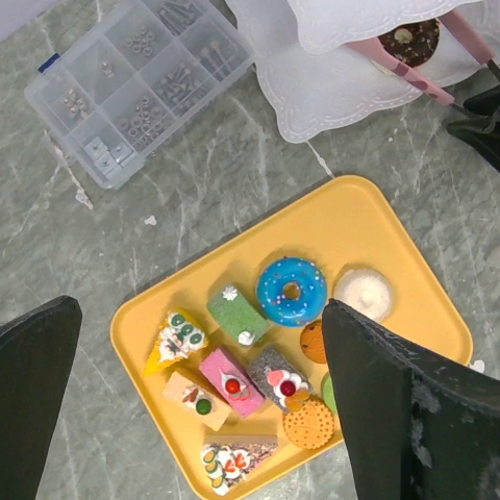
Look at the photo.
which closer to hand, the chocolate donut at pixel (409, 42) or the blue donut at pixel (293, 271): The blue donut.
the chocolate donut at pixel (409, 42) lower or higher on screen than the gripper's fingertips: Higher.
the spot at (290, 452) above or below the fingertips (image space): Below.
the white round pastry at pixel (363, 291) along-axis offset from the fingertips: 15.8 cm.
